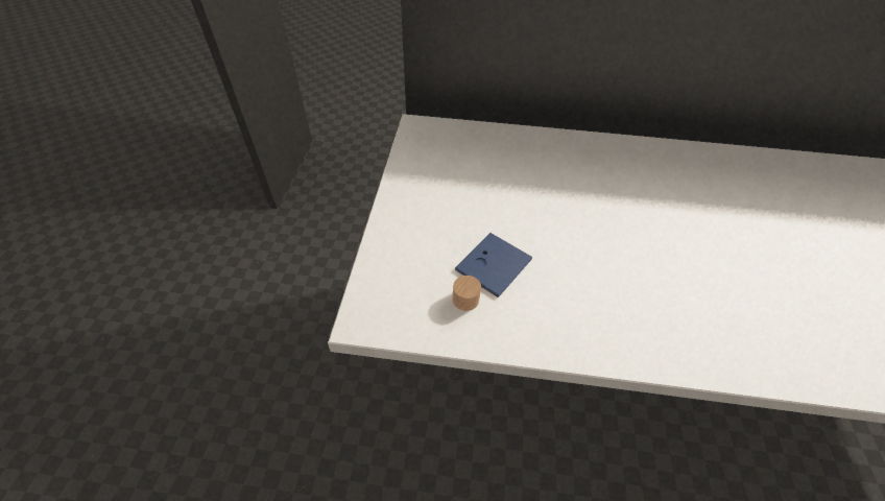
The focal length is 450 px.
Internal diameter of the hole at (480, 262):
0.8 inches
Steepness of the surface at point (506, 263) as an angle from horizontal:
0°
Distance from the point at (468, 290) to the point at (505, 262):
4.2 inches
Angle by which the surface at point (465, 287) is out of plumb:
90°
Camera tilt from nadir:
40°
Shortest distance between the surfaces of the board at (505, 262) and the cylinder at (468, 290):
0.5 inches
